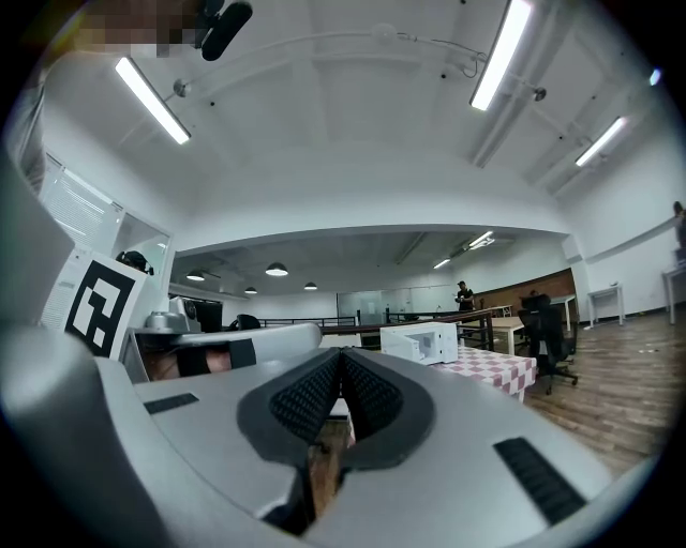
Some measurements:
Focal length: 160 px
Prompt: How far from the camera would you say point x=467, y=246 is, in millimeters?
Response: ~4328 mm

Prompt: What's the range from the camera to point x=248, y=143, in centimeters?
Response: ~201.2 cm

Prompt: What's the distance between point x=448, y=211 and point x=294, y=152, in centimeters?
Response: ~256.1 cm

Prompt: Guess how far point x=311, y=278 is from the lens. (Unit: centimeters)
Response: ~635.3 cm

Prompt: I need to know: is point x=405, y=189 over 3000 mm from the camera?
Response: no

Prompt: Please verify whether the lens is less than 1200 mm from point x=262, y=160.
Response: no

